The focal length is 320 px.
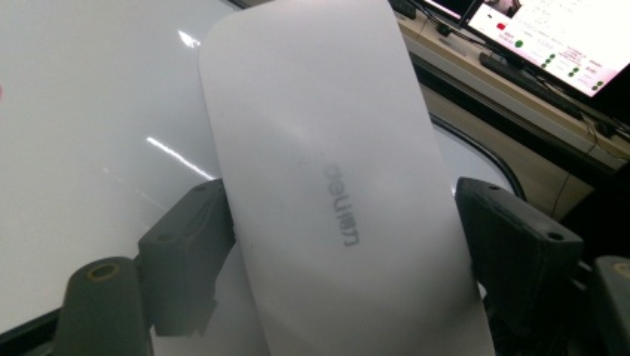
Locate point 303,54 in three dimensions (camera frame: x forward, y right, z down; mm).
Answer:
(85, -3, -33)

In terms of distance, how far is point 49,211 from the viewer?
0.415ft

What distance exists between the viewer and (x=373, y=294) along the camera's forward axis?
0.257 ft

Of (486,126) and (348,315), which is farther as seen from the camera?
(486,126)

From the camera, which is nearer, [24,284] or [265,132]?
[265,132]

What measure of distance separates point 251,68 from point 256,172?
2.8 cm

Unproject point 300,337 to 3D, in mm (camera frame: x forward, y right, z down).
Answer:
(81, -3, 40)

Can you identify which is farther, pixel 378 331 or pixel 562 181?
pixel 562 181

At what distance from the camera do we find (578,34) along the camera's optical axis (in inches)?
47.45

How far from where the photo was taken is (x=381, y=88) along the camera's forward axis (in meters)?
0.083

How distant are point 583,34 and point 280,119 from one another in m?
1.597

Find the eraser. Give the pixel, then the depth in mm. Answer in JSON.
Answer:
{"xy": [320, 149], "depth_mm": 80}

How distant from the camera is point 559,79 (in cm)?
130.0

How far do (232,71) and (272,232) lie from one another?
4.3 centimetres

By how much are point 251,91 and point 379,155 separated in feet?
0.120

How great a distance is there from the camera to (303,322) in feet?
0.264

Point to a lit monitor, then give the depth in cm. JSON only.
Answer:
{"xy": [549, 45], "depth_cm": 125.3}

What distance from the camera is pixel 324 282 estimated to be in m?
0.079

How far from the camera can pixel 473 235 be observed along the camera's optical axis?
83 millimetres
